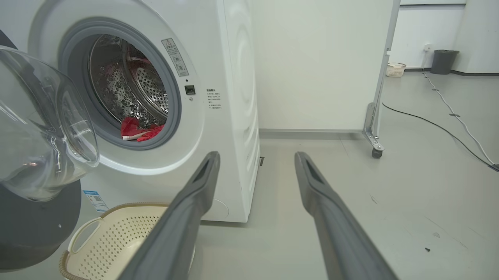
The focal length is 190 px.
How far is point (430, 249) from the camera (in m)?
0.538
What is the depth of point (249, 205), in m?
0.667
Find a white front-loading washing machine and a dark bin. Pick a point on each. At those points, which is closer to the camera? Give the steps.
White front-loading washing machine: pixel (153, 55), depth: about 41.5 cm
Dark bin: pixel (444, 57), depth: about 202.5 cm
Comparison: 41.5 < 202.5
Answer: white front-loading washing machine
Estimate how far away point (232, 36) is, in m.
0.430
